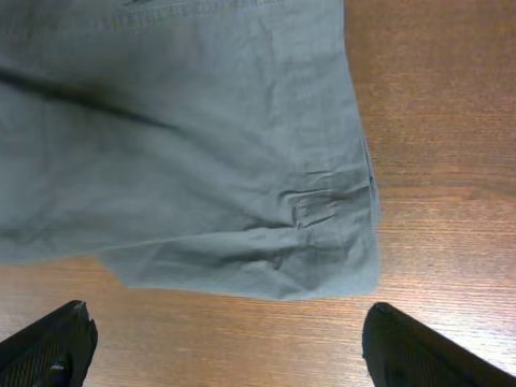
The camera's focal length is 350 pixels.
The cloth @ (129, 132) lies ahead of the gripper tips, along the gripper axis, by 23.4 cm.
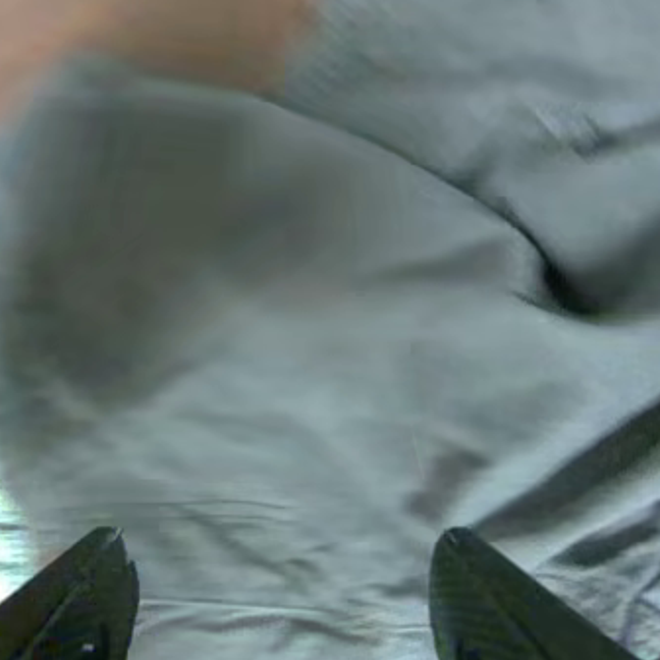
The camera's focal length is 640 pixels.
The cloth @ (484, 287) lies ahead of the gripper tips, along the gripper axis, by 15.8 cm.
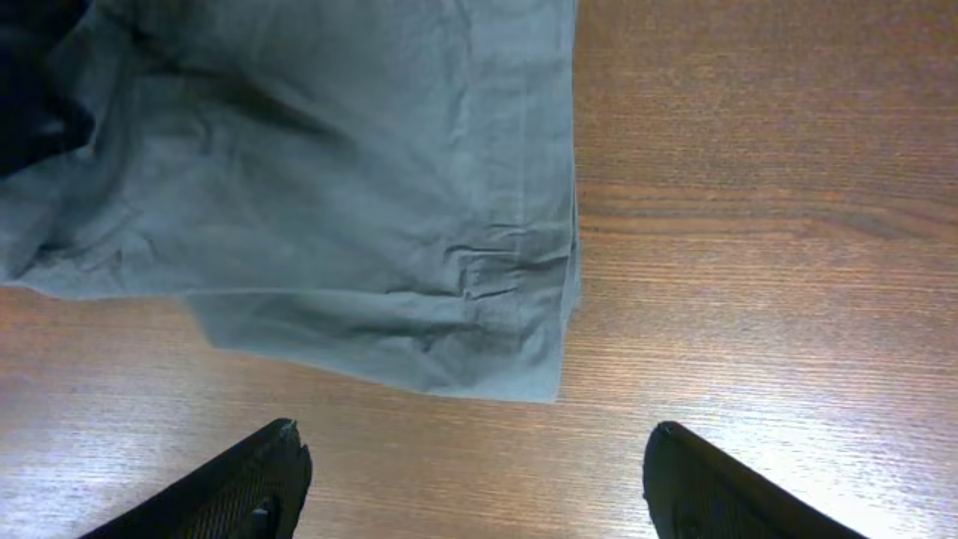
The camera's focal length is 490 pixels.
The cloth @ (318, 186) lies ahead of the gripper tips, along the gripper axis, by 20.4 cm.
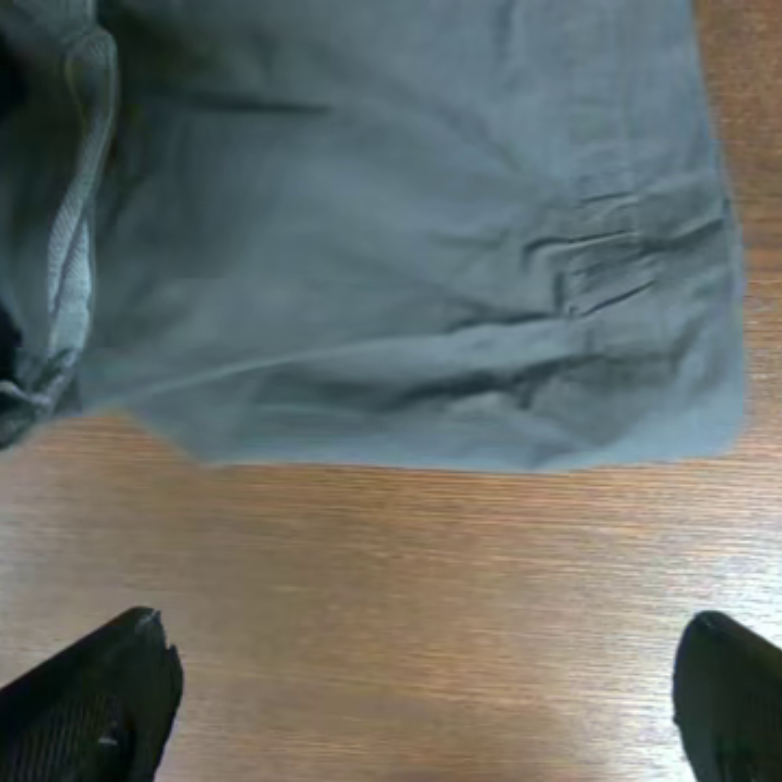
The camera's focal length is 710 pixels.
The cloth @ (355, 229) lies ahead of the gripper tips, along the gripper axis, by 20.7 cm.
